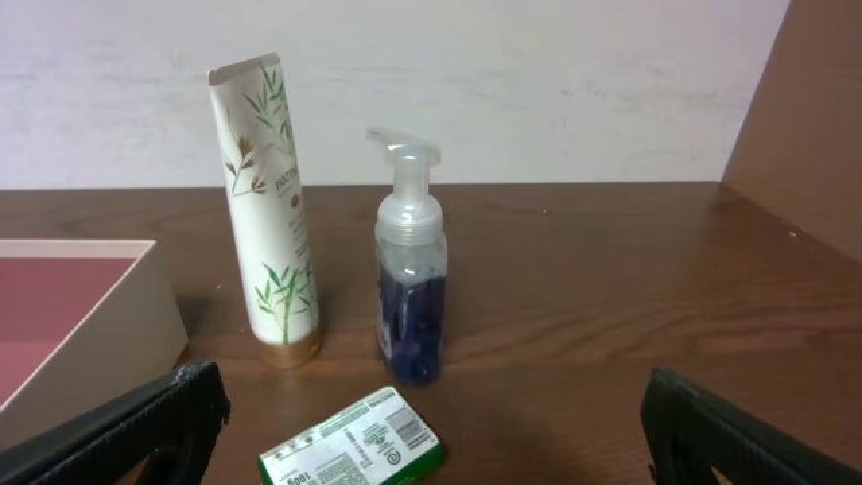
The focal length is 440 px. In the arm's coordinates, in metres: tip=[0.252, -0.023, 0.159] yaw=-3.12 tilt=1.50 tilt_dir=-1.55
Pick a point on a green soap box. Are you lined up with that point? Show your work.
Green soap box: at (353, 445)
Where the gripper would land if it went straight down: below the picture
Offset right in the picture: about -0.042 m
Offset up in the picture: about 0.090 m
Picture right, in the arm's axes = (cos(yaw), sin(yaw)) = (cos(-3.12), sin(-3.12)) = (-1.000, -0.022)
Picture up, in the arm's axes = (-sin(yaw), cos(yaw)) = (0.022, -1.000)
Move = offset right * picture right + offset up * picture up = -0.042 * (-1.000, -0.022) + 0.090 * (0.022, -1.000) = (0.044, -0.089) m
Target = tip + move = (0.252, -0.023) + (0.044, -0.089) = (0.296, -0.112) m
Length of the move = sqrt(0.044^2 + (-0.089)^2) = 0.099 m
Lined up (within 0.02 m)? 0.099 >= 0.02, so no
